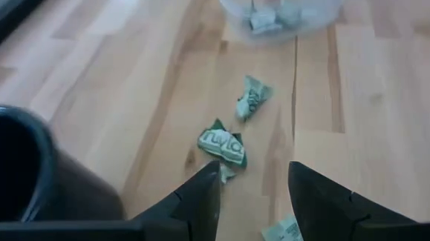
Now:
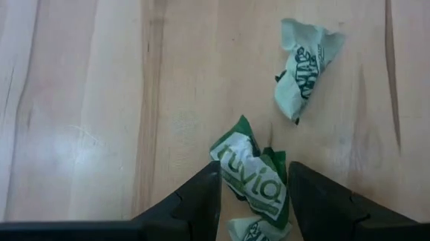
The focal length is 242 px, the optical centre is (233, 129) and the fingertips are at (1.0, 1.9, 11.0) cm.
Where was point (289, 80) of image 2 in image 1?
[244, 101]
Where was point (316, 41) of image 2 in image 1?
[260, 88]
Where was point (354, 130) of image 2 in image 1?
[271, 135]
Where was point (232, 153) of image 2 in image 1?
[213, 133]
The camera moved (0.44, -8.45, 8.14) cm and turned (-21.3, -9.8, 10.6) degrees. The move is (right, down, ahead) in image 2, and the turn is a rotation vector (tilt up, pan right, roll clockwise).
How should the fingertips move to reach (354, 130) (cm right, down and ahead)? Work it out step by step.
In image 1: (271, 135)
Lens distortion: small
Without the rotation = (271, 135) rotated by (21.3, 9.8, -10.6) degrees = (311, 27)
Disparity in y = 27 − 130 = -103 px
Pixels from centre = 27 − 129 = -102 px
Depth = (focal length × move down − pixels from centre × move ahead) ÷ disparity = (242 × (-8.45) − (-102) × 8.14) ÷ (-103) = (-2044.9 − (-830.28)) ÷ (-103) = -1214.62 ÷ (-103) = 11.8 cm
Right of the camera = (x − centre x) × depth ÷ focal length = (354 − 233) × 11.8 ÷ 242 = 5.9 cm
Down from the camera = (y − centre y) × depth ÷ focal length = (130 − 129) × 11.8 ÷ 242 = 0.0 cm
From the fingertips = (right, down, depth) − fingertips = (5.9, 0.0, 11.8) − (1.0, 1.9, 11.0) = (4.9, -1.9, 0.8) cm
Would the fingertips close on that exact spot? maybe
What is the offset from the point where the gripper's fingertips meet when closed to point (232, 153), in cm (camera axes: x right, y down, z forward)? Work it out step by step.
In image 1: (213, 133)
Lens distortion: small
Without the rotation = (213, 133) rotated by (21.3, 9.8, -10.6) degrees = (247, 39)
Disparity in y = 39 − 153 = -114 px
Pixels from centre = 39 − 129 = -90 px
Depth = (focal length × move down − pixels from centre × move ahead) ÷ disparity = (242 × (-8.45) − (-90) × 8.14) ÷ (-114) = (-2044.9 − (-732.6)) ÷ (-114) = -1312.3 ÷ (-114) = 11.5 cm
Right of the camera = (x − centre x) × depth ÷ focal length = (232 − 233) × 11.5 ÷ 242 = 0.0 cm
Down from the camera = (y − centre y) × depth ÷ focal length = (153 − 129) × 11.5 ÷ 242 = 1.1 cm
From the fingertips = (right, down, depth) − fingertips = (0.0, 1.1, 11.5) − (1.0, 1.9, 11.0) = (-1.0, -0.8, 0.5) cm
Would the fingertips close on that exact spot? maybe
